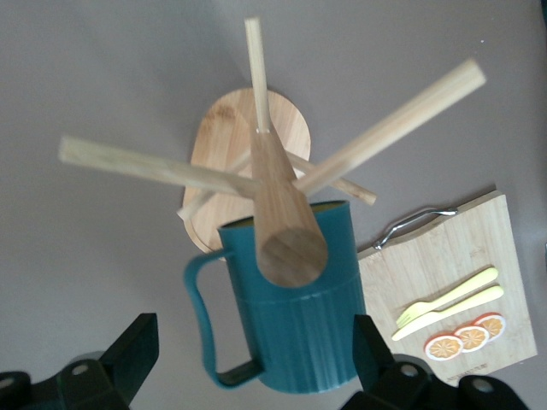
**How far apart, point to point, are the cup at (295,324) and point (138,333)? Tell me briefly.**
Roughly 7.5 centimeters in a straight line.

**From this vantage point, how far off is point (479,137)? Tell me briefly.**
About 40.3 centimeters from the camera.

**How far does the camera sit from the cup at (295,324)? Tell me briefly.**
Roughly 16.8 centimeters from the viewpoint.

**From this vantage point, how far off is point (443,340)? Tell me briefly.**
It's 50.7 centimeters away.

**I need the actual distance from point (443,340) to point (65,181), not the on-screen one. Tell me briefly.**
About 57.0 centimeters apart.

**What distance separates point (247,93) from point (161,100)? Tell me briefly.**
Roughly 9.4 centimeters.

